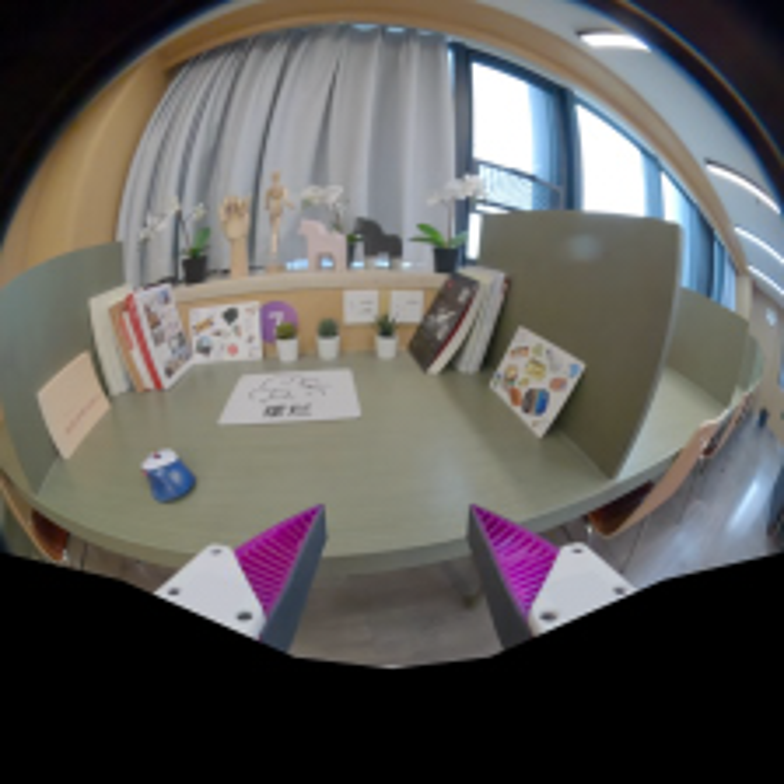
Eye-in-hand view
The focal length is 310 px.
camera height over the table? 28.3 centimetres.
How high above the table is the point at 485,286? 21.2 centimetres.
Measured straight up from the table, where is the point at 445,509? 0.0 centimetres.
